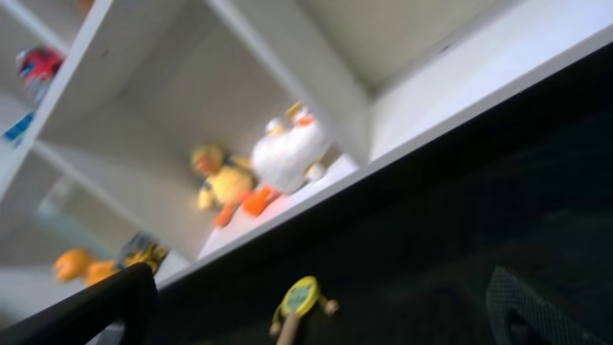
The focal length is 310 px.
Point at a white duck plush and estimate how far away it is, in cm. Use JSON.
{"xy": [290, 149], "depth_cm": 34.9}
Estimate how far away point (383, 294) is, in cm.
29.9
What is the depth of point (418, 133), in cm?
28.4
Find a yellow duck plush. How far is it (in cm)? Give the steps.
Pixel: (224, 169)
Edge pixels: (211, 145), (233, 213)
Size in pixels = √((233 − 211)² + (213 − 145)²) = 71 px
Real size ≈ 11.5 cm
Depth = focal length × real size / size in pixels = 310 × 11.5 / 71 = 50.2 cm
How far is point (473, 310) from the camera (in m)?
0.23
